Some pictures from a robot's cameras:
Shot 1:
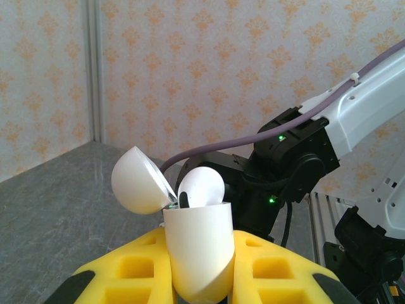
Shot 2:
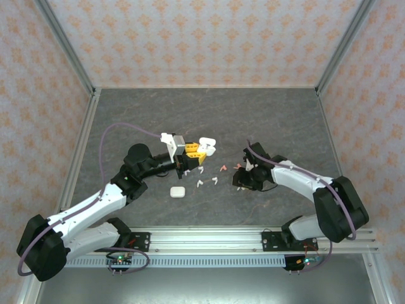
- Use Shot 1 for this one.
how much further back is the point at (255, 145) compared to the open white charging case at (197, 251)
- approximately 23.4 centimeters
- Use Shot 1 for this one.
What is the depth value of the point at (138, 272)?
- approximately 7.0 centimeters
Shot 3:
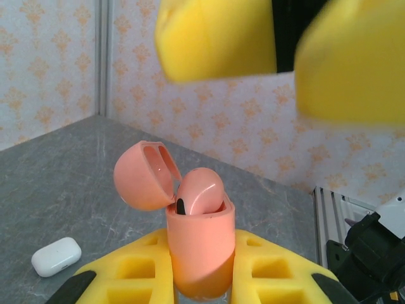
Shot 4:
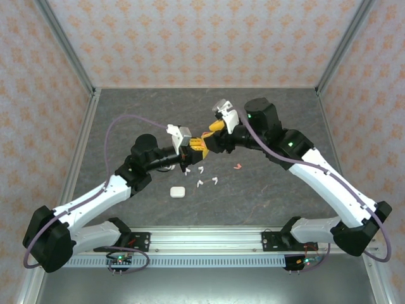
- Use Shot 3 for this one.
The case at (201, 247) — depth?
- approximately 6.7 centimeters
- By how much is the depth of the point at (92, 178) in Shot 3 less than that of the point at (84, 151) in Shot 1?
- 22.7 centimeters
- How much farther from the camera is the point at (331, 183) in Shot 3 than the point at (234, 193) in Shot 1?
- 42.0 centimeters
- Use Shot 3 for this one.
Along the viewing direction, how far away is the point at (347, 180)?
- approximately 66.9 centimeters
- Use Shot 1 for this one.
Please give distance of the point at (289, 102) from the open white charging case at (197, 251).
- approximately 64.8 centimeters
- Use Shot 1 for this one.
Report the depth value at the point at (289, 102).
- approximately 64.8 centimeters
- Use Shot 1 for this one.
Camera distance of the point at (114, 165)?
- approximately 71.2 centimeters
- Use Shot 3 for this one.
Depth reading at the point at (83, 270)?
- approximately 6.3 centimeters
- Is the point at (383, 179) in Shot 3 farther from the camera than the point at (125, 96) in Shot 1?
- nope
